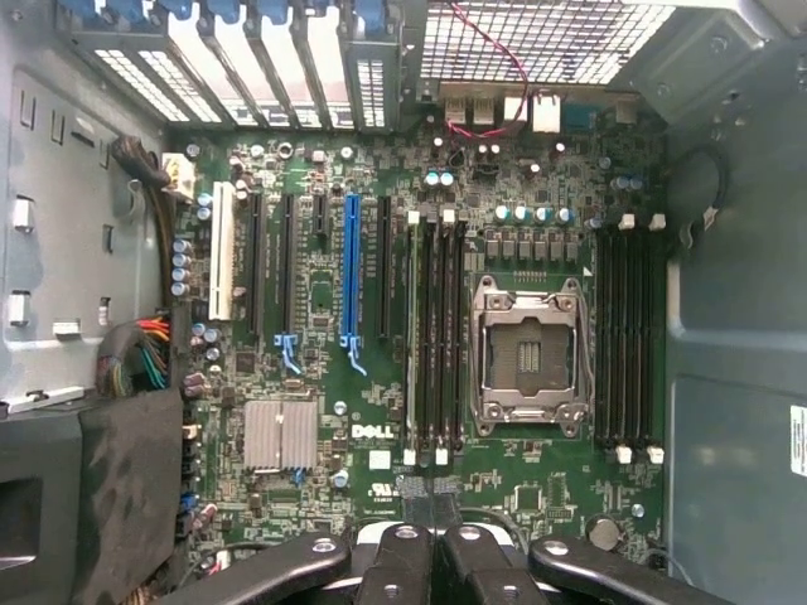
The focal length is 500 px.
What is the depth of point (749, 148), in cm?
25.3
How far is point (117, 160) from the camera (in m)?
0.258
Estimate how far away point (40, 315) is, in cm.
21.1
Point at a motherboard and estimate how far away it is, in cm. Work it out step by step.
Location: (426, 308)
Edges: (192, 332), (662, 336)
Apparent size = √((662 - 192)² + (336 - 332)²) = 470 px
True size ≈ 30.3 cm
Distance from the camera = focal length · true size / apparent size = 500 · 30.3 / 470 = 32.2 cm
